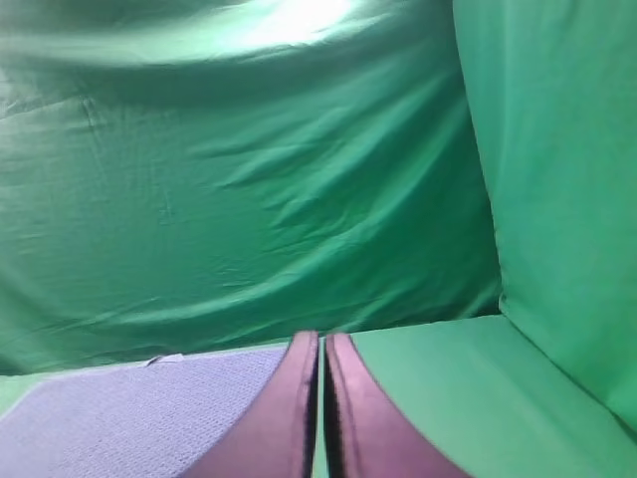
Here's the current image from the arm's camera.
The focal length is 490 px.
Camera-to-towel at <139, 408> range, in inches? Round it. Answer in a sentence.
The scene depth at the towel at <139, 408> is 24 in.

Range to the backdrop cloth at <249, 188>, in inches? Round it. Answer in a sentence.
The camera's distance to the backdrop cloth at <249, 188> comes out to 29 in.

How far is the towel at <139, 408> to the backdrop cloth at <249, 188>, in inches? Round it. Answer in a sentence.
The straight-line distance between the towel at <139, 408> and the backdrop cloth at <249, 188> is 13 in.

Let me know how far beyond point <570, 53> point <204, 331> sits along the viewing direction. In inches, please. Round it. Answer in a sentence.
The front-to-back separation from point <570, 53> back to point <204, 331> is 15 in.

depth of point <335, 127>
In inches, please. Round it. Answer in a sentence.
Along the camera's viewing axis, point <335, 127> is 28 in out.

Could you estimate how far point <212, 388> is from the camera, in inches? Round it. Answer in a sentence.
The z-distance from the camera to point <212, 388> is 25 in.

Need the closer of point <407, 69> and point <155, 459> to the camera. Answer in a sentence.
Measured from the camera, the closer of point <407, 69> and point <155, 459> is point <155, 459>.

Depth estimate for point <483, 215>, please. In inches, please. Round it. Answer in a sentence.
The depth of point <483, 215> is 27 in.

